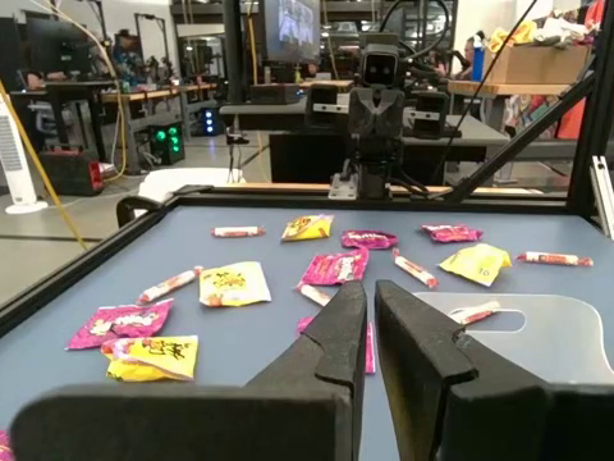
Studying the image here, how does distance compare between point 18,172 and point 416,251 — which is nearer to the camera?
point 416,251

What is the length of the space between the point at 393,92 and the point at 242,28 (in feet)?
2.594

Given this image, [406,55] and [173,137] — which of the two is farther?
[173,137]

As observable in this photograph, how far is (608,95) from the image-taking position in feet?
2.064

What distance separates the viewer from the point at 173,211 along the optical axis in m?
0.765

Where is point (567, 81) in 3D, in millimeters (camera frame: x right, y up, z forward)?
(1304, 747, 1996)

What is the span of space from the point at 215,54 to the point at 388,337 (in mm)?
5344

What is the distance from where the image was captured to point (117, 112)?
4.491 metres

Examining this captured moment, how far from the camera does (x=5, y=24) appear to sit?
390.7 centimetres

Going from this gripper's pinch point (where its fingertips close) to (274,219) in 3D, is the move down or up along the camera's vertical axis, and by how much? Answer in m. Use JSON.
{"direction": "up", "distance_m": 0.038}

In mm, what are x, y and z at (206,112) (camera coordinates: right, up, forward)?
(-1217, 1443, 5142)

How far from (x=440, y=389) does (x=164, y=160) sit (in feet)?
17.080

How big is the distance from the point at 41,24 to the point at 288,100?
3.651m

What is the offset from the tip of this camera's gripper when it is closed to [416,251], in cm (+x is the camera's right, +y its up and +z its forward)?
(13.7, -0.9, 46.3)

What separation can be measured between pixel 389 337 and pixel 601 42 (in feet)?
2.473

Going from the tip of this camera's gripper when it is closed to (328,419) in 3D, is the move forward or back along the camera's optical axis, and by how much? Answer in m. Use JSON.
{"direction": "back", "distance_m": 0.073}

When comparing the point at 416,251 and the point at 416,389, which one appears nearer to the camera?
the point at 416,389

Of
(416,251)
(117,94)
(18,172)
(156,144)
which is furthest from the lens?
(156,144)

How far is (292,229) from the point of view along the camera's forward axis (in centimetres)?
63.8

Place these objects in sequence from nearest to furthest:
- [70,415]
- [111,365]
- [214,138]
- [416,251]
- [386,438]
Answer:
[70,415], [386,438], [111,365], [416,251], [214,138]

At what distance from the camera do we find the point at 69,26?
3.919 m

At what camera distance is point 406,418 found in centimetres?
8.1

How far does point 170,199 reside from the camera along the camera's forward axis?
78.2 cm

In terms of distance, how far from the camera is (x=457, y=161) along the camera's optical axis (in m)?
1.112

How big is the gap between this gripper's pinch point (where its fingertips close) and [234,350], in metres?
0.298

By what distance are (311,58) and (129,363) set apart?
113.9cm

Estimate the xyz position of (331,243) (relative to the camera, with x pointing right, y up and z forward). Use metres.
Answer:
(0.037, -0.020, 0.605)
